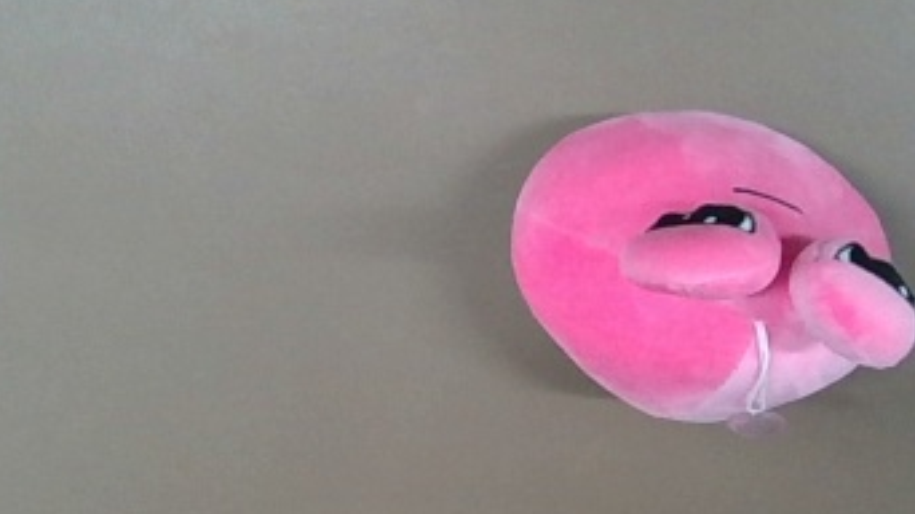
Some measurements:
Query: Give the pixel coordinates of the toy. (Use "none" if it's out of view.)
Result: x=704, y=263
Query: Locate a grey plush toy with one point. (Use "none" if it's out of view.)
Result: none
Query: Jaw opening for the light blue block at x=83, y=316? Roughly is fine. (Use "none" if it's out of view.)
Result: none
